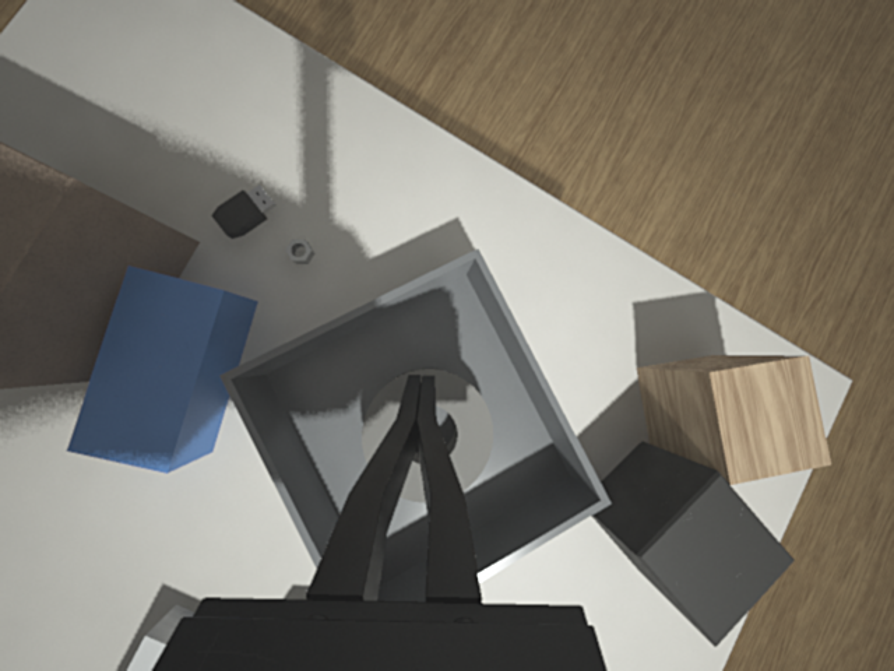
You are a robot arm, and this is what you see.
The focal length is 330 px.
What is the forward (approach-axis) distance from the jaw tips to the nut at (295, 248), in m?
0.064 m.
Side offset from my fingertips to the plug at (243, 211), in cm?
Left 10.5 cm.
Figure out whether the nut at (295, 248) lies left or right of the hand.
Left.
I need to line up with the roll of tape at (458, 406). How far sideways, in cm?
Right 1.9 cm.
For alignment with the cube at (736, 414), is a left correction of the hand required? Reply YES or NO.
NO.
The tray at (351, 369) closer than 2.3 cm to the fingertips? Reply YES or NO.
NO.
